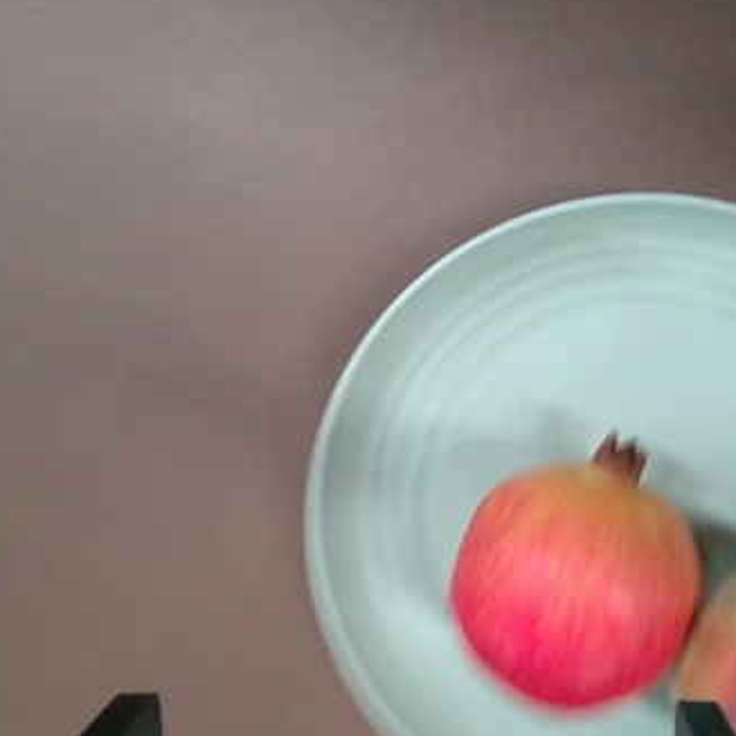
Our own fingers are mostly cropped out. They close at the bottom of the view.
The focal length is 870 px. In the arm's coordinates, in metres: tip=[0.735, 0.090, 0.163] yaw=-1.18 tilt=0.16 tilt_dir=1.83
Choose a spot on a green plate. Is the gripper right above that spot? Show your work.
Green plate: at (433, 377)
Going straight down, the gripper lands at: (497, 569)
Offset right in the picture ≈ -0.029 m
Offset up in the picture ≈ 0.055 m
Picture right, in the arm's axes = (cos(yaw), sin(yaw)) = (cos(-1.18), sin(-1.18)) = (0.381, -0.925)
Picture up, in the arm's axes = (-sin(yaw), cos(yaw)) = (0.925, 0.381)
Move = offset right × picture right + offset up × picture up = -0.029 × (0.381, -0.925) + 0.055 × (0.925, 0.381) = (0.040, 0.048) m
Target = tip + move = (0.735, 0.090) + (0.040, 0.048) = (0.775, 0.138) m
Distance to move = √(0.040² + 0.048²) = 0.062 m
Lined up (within 0.02 m)? 0.062 ≥ 0.02, so no
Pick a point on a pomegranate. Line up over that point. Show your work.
Pomegranate: at (577, 584)
Going straight down, the gripper lands at: (497, 569)
Offset right in the picture ≈ 0.024 m
Offset up in the picture ≈ -0.002 m
Picture right, in the arm's axes = (cos(yaw), sin(yaw)) = (cos(-1.18), sin(-1.18)) = (0.381, -0.925)
Picture up, in the arm's axes = (-sin(yaw), cos(yaw)) = (0.925, 0.381)
Move = offset right × picture right + offset up × picture up = 0.024 × (0.381, -0.925) + (-0.002) × (0.925, 0.381) = (0.007, -0.023) m
Target = tip + move = (0.735, 0.090) + (0.007, -0.023) = (0.742, 0.067) m
Distance to move = √(0.007² + (-0.023)²) = 0.024 m
Lined up before the move (within 0.02 m)? 0.024 ≥ 0.02, so no
